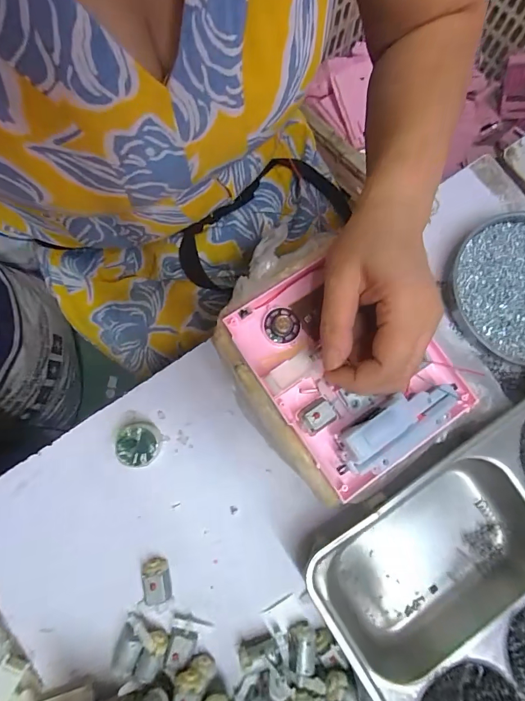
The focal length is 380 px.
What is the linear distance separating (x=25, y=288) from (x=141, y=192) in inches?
25.07

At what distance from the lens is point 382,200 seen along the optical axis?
239 millimetres

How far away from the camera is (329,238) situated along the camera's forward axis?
1.033ft

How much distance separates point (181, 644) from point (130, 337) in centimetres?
26.9

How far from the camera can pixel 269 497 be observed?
0.32 meters

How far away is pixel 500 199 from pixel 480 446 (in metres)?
0.24

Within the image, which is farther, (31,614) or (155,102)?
(31,614)

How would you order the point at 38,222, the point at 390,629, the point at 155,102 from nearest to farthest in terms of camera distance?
the point at 155,102, the point at 390,629, the point at 38,222

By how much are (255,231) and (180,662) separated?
0.37 metres

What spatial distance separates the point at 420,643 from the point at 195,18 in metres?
0.42

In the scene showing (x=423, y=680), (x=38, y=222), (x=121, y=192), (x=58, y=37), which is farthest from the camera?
(x=38, y=222)

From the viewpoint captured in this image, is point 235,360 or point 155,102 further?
point 235,360

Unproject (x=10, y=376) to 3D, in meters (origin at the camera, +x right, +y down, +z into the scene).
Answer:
(-0.451, 0.044, 0.696)

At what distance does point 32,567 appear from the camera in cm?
30.6

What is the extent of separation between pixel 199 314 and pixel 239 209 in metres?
0.12

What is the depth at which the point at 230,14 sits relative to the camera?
0.19m

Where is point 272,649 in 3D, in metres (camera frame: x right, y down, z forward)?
(0.007, 0.216, 0.281)

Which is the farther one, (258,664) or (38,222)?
(38,222)

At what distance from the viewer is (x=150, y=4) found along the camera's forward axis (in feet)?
0.62

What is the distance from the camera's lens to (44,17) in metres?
0.16

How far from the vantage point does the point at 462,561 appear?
0.30 meters

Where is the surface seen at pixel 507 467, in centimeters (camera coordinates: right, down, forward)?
(18.2, 8.6, 28.0)

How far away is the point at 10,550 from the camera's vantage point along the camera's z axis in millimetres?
305
